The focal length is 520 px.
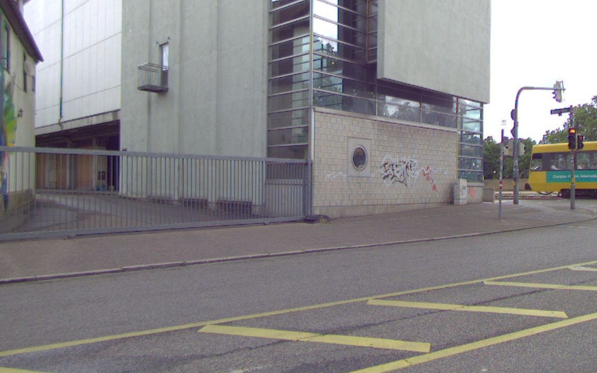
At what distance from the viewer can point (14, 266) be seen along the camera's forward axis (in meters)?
8.52

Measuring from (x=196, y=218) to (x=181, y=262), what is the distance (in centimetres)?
740

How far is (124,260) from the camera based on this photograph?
925 centimetres

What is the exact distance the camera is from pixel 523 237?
12.0 meters

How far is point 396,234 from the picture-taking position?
509 inches

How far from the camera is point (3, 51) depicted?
17840 millimetres

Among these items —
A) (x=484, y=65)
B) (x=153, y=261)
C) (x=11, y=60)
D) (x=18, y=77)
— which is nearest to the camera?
(x=153, y=261)

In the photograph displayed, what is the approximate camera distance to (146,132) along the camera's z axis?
25684 mm

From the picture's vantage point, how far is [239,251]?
10.3 m

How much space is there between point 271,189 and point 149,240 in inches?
308

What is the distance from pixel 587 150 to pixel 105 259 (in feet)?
100

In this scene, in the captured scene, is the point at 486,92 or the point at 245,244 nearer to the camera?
the point at 245,244

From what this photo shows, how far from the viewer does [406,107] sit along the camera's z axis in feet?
71.7

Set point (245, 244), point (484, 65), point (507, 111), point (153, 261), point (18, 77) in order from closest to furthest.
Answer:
point (153, 261) < point (245, 244) < point (18, 77) < point (484, 65) < point (507, 111)

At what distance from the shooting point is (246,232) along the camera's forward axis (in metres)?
13.0

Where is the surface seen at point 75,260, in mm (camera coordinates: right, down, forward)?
(-3870, 1233, 9133)

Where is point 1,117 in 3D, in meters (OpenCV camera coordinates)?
(-9.68, -2.18, 17.15)

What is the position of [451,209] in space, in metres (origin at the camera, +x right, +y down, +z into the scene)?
(5.63, 0.82, 18.91)

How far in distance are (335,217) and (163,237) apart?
684cm

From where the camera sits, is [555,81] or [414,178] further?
[555,81]

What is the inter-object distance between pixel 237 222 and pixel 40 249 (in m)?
6.07

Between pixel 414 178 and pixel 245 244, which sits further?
pixel 414 178

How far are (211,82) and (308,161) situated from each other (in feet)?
21.3
